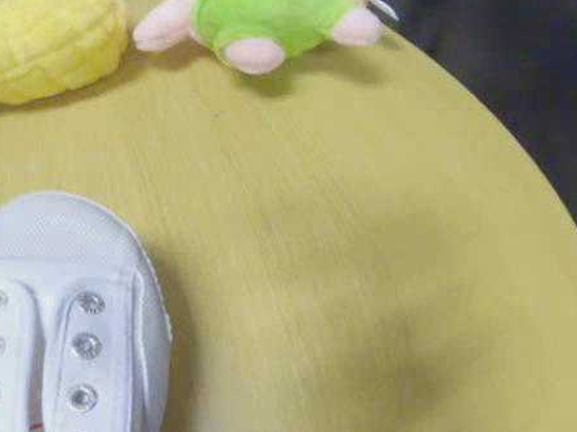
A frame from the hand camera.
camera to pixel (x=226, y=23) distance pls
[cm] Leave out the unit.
30.2
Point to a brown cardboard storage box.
not found
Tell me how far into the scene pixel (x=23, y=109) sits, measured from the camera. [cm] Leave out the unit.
32.1
